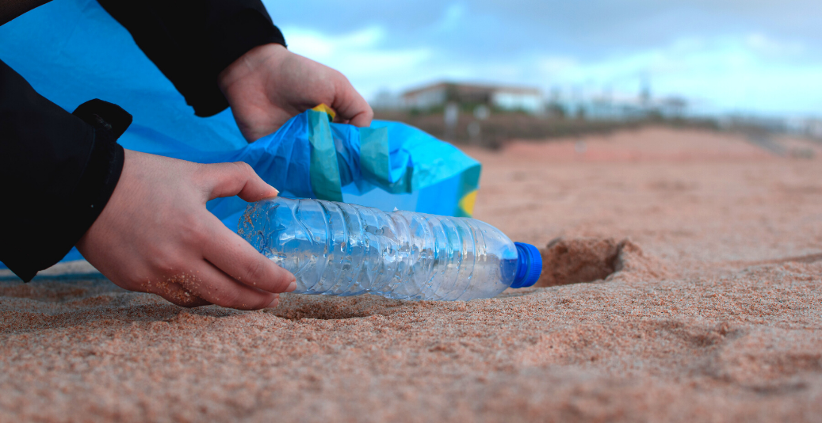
Between the surface at x=18, y=197 and the surface at x=251, y=112, which is at greater depth?
the surface at x=251, y=112
Judge whether the empty bottle at x=387, y=251 lies more than 90 centimeters away from the camera. (yes/no)
no
Find the distance between the surface at x=24, y=30 and the camera.
about 44.9 centimeters
Is the gap between the camera and the surface at x=338, y=211 smaller than 60 centimeters? (yes/no)
yes
Between the surface at x=338, y=211 and the empty bottle at x=387, y=251, how far is it?
about 4.3 centimeters
